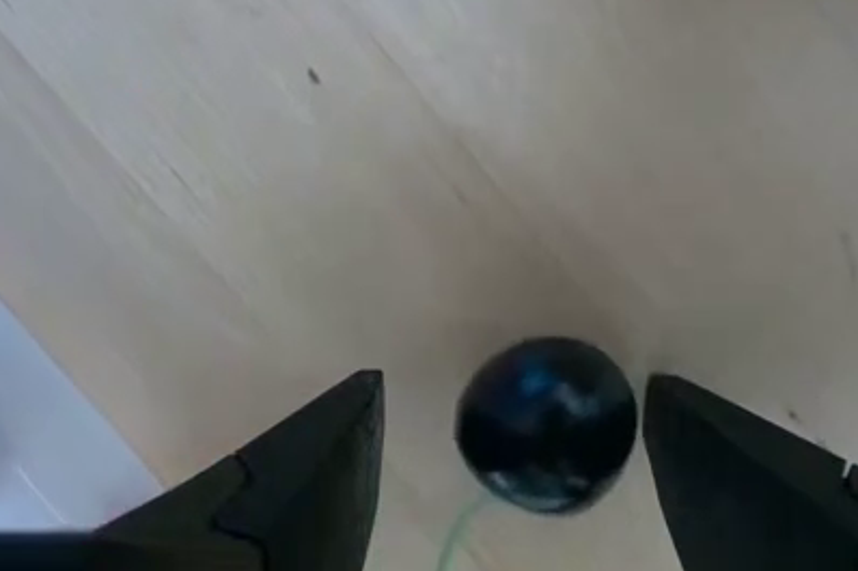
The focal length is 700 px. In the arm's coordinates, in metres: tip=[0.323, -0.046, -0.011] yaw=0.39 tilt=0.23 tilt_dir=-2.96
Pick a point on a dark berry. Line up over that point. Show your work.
Dark berry: at (548, 423)
Spot straight below the gripper: (523, 401)
Offset right in the image ≈ 0.006 m
Offset up in the image ≈ 0.007 m, ignoring height (the point only appears below the landing spot because of the viewpoint)
Image right, in the arm's axes = (cos(yaw), sin(yaw)) = (cos(0.39), sin(0.39)) = (0.925, 0.380)
Image up, in the arm's axes = (-sin(yaw), cos(yaw)) = (-0.380, 0.925)
Move = offset right * image right + offset up * image up = 0.006 * (0.925, 0.380) + 0.007 * (-0.380, 0.925) = (0.003, 0.009) m
Goal = tip + move = (0.323, -0.046) + (0.003, 0.009) = (0.326, -0.037) m
Length of the move = sqrt(0.003^2 + 0.009^2) = 0.009 m
Already lined up (within 0.02 m)? 0.009 < 0.02, so yes
